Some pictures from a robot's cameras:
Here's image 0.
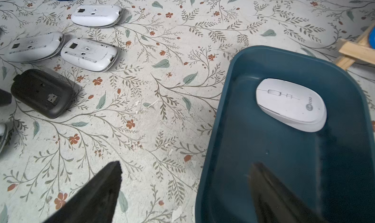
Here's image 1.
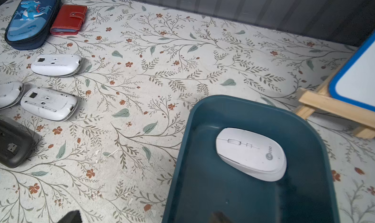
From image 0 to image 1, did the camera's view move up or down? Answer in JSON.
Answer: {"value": "up"}
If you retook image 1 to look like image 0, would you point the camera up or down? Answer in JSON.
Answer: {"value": "down"}
